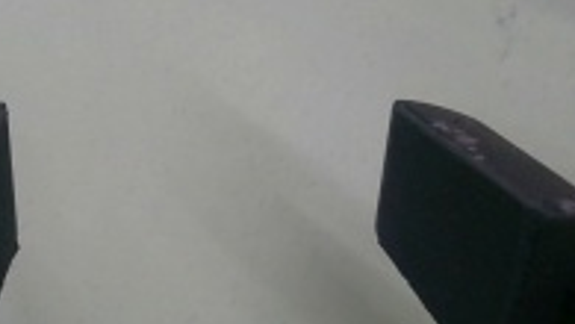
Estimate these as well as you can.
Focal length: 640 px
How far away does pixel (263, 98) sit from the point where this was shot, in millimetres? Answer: 165 mm.
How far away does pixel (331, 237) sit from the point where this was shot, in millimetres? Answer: 147 mm.
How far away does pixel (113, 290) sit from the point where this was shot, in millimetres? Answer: 147 mm.
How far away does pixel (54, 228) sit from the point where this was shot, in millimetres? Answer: 156 mm.
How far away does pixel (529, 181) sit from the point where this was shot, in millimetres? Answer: 86 mm.
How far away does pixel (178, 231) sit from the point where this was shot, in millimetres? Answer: 151 mm.
